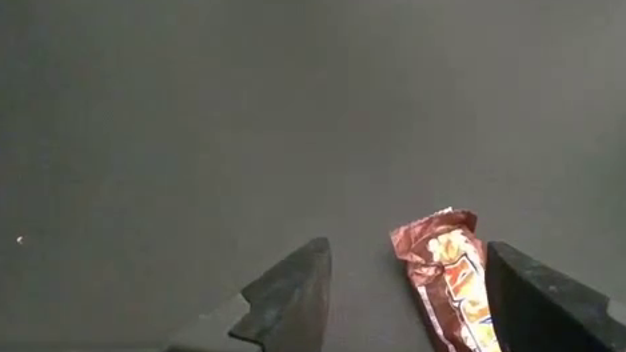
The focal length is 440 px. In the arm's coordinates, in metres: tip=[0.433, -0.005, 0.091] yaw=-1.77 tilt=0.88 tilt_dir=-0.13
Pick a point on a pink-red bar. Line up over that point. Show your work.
Pink-red bar: pixel (467, 314)
Spot straight below the gripper: (414, 330)
Error right in the image: about 0.022 m
Error up in the image: about 0.002 m
Image right, in the arm's axes = (cos(yaw), sin(yaw)) = (cos(-1.77), sin(-1.77)) = (-0.198, -0.980)
Image up, in the arm's axes = (-sin(yaw), cos(yaw)) = (0.980, -0.198)
Move = error right * image right + error up * image up = 0.022 * (-0.198, -0.980) + 0.002 * (0.980, -0.198) = (-0.002, -0.022) m
Target = tip + move = (0.433, -0.005) + (-0.002, -0.022) = (0.431, -0.027) m
Distance to move = sqrt((-0.002)^2 + (-0.022)^2) = 0.022 m
Lined up before moving (within 0.02 m)? 0.022 >= 0.02, so no
